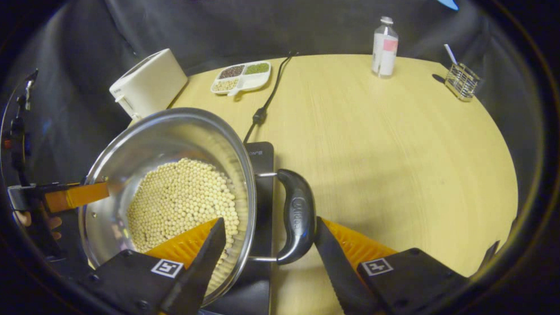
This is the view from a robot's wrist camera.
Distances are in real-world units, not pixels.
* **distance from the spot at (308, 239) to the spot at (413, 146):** 27.2 cm
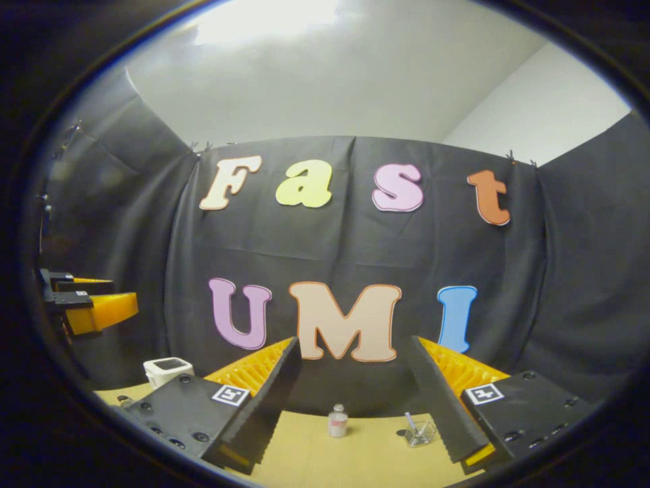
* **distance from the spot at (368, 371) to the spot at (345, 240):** 39.9 cm
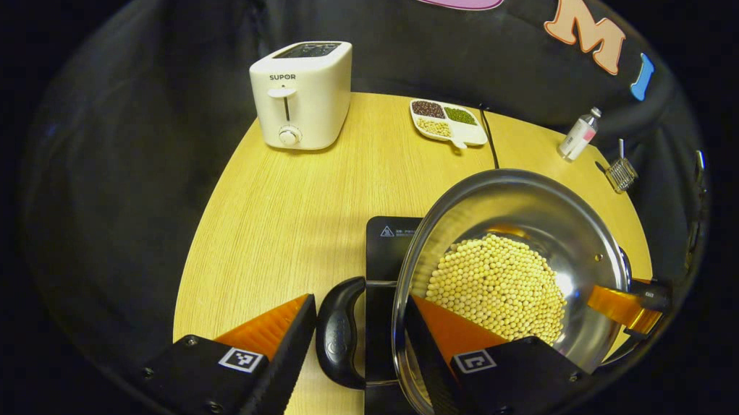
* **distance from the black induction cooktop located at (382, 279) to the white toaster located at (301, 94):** 24.4 cm
